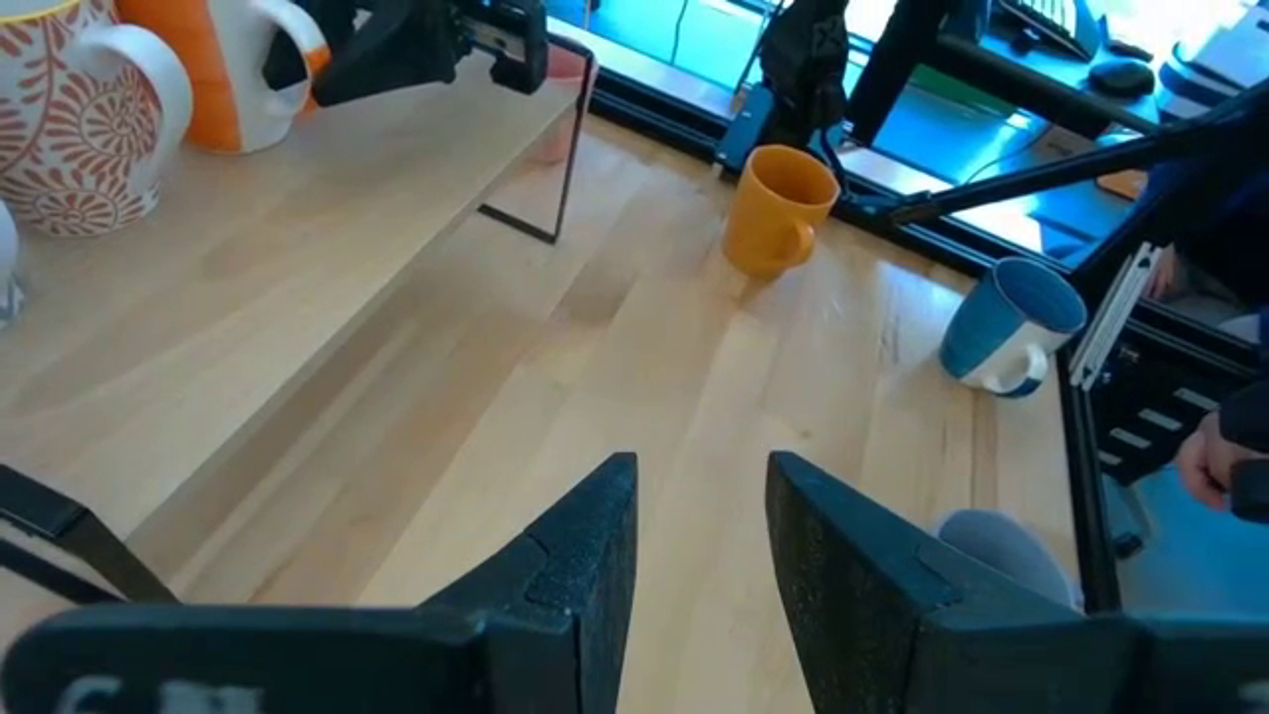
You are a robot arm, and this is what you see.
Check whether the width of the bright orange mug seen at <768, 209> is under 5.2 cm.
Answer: no
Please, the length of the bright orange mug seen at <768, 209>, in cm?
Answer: 12.4 cm
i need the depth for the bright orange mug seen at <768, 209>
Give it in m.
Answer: 0.577 m
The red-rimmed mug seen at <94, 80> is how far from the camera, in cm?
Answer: 25.6 cm
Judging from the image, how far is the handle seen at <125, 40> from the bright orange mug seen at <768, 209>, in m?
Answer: 0.456 m
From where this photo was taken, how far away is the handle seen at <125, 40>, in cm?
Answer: 25.2 cm
